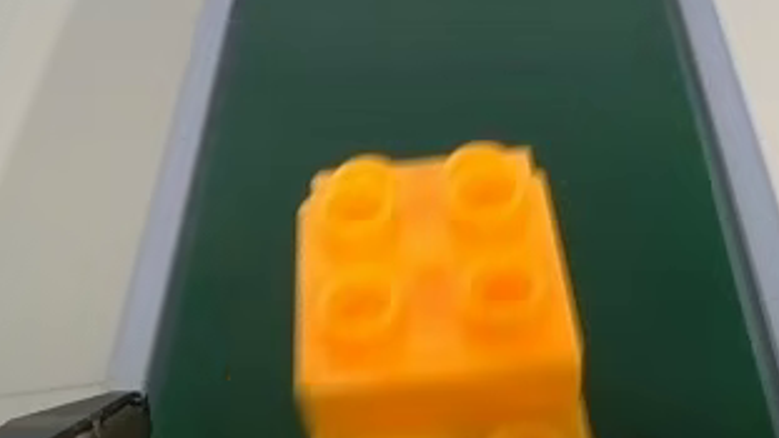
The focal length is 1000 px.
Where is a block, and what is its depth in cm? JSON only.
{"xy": [432, 279], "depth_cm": 10.9}
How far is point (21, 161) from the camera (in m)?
0.28
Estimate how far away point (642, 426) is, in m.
0.12
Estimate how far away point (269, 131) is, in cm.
15.9
